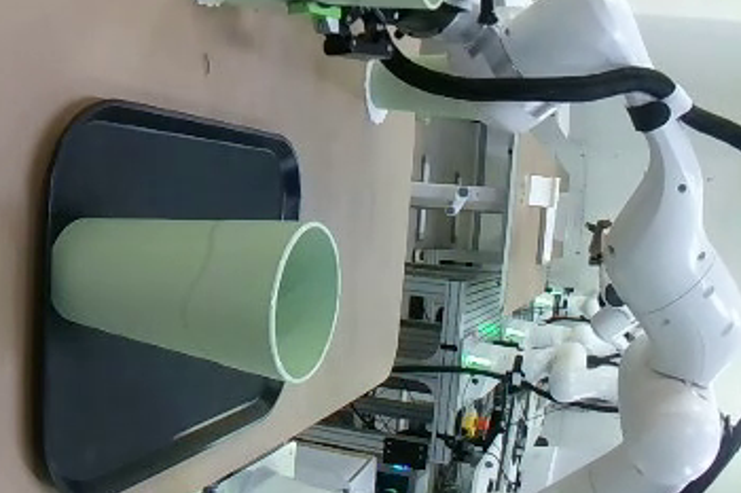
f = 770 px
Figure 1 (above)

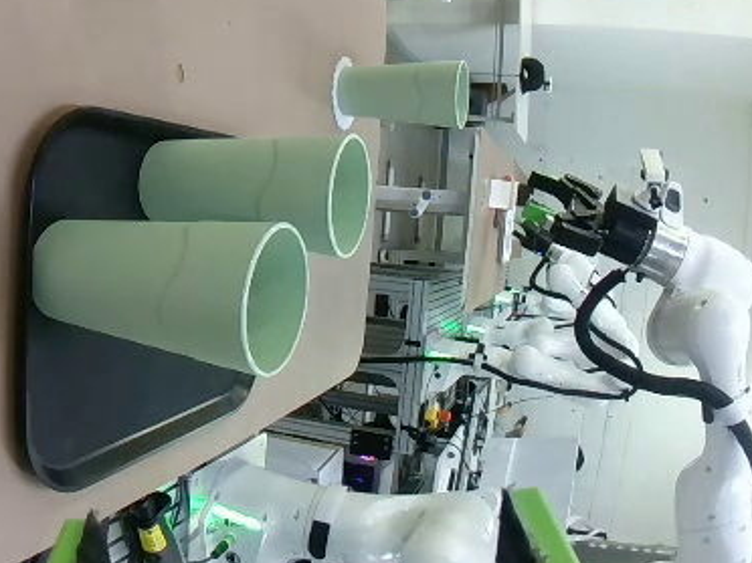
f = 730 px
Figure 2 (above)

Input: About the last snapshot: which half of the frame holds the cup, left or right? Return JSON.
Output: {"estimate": "left"}
